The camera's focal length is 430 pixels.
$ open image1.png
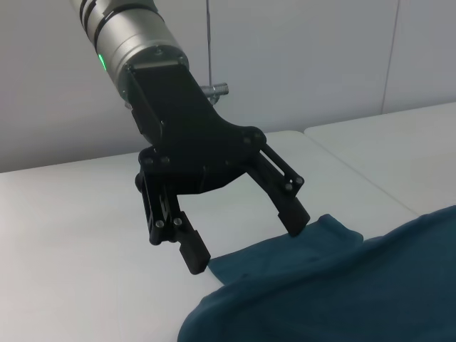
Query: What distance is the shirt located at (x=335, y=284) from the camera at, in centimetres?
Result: Approx. 46.2 cm.
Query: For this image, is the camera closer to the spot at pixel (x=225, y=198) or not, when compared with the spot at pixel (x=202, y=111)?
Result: Nope.
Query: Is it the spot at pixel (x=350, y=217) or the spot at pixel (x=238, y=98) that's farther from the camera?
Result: The spot at pixel (x=238, y=98).
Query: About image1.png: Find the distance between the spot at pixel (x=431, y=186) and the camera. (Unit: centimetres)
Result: Approx. 64.8 cm.
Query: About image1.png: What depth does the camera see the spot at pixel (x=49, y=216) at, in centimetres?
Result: Approx. 60.5 cm.
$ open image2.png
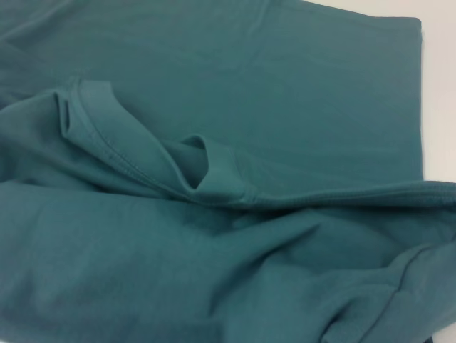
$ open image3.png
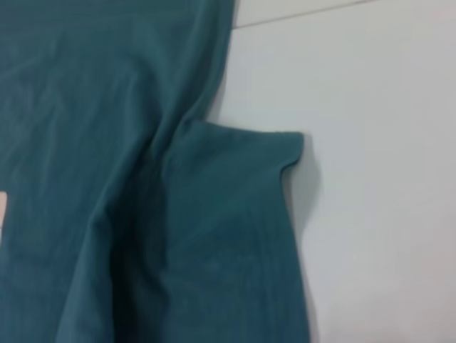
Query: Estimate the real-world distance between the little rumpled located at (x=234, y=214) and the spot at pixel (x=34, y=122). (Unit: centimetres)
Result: Approx. 19.7 cm.
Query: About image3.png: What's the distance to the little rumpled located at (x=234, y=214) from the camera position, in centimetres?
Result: Approx. 26.1 cm.
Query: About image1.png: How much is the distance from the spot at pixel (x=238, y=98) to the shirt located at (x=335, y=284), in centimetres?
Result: Approx. 46.2 cm.
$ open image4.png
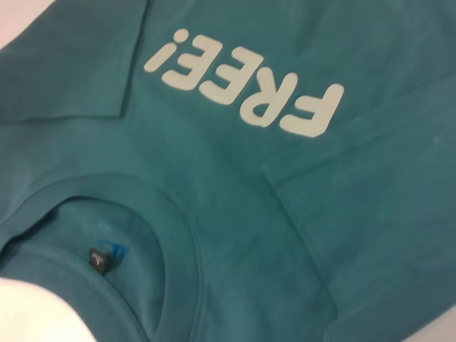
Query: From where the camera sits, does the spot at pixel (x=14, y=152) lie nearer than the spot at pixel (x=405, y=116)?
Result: Nope.
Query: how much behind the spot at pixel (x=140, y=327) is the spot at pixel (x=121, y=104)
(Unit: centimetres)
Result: Approx. 9.5 cm.
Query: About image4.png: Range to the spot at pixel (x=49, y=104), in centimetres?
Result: Approx. 43.0 cm.
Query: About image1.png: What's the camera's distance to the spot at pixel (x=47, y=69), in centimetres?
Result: Approx. 70.0 cm.
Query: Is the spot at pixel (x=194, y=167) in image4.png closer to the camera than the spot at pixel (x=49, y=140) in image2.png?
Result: Nope.
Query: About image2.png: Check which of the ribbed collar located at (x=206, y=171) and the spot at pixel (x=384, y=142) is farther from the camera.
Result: The spot at pixel (x=384, y=142).
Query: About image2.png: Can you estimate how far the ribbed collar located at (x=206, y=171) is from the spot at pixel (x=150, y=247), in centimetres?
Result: Approx. 7.0 cm.
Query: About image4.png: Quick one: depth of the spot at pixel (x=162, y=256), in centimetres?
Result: Approx. 34.0 cm.
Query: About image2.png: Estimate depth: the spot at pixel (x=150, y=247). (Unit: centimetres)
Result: Approx. 24.5 cm.
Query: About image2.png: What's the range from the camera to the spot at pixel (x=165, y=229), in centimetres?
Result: Approx. 25.6 cm.
